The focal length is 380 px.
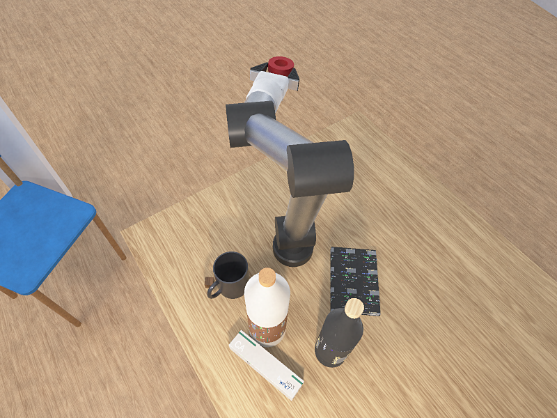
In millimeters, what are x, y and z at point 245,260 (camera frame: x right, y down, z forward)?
(-79, 122, 911)

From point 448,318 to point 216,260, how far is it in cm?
58.9

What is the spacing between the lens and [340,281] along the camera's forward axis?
38.49 inches

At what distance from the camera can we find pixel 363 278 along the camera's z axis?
3.230ft

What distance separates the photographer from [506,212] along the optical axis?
224.7cm

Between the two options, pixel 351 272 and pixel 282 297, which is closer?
pixel 282 297

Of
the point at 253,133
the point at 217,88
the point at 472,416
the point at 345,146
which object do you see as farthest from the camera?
the point at 217,88

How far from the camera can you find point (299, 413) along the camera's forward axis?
82.0 cm

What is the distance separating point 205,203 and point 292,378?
0.54 m

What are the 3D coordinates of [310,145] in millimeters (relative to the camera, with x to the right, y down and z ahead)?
(50, -96, 582)

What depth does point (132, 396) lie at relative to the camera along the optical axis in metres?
1.66

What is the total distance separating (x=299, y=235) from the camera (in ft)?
2.88

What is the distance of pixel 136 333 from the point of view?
181.2 cm

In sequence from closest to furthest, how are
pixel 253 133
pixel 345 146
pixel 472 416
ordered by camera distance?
pixel 345 146
pixel 253 133
pixel 472 416

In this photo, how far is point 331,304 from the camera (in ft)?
3.10

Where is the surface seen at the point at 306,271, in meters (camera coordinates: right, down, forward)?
(0.073, 0.165, 1.005)

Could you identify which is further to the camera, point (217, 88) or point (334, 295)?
point (217, 88)

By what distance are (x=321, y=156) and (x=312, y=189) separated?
5.1 centimetres

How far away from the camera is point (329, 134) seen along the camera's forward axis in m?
1.29

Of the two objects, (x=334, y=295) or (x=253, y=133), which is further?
(x=334, y=295)

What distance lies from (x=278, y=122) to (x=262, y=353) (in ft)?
1.66

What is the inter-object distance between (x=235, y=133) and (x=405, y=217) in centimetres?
62.2

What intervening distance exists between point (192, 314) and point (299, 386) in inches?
12.07
